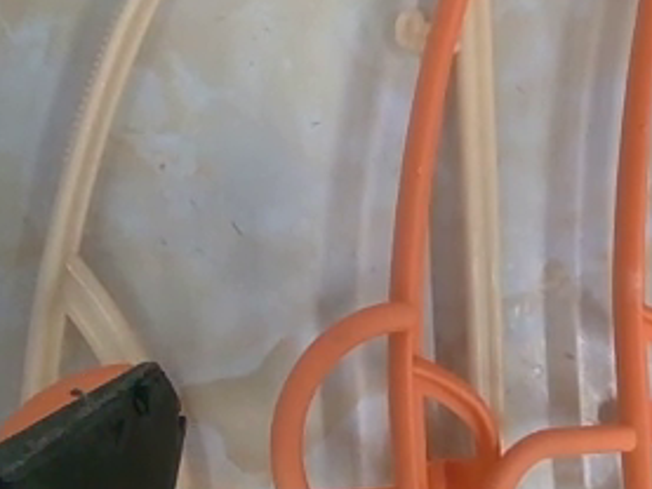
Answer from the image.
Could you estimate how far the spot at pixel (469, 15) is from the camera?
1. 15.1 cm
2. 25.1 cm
2. 25.1 cm
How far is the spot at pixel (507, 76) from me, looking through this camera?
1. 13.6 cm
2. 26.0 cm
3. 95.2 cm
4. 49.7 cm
2. 26.0 cm
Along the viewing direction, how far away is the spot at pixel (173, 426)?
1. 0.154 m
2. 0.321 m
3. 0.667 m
1. 0.154 m
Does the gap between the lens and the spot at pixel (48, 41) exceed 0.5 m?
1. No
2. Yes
1. No
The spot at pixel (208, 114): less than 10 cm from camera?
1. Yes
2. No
2. No
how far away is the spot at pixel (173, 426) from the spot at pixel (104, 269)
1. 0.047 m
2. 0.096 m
2. 0.096 m
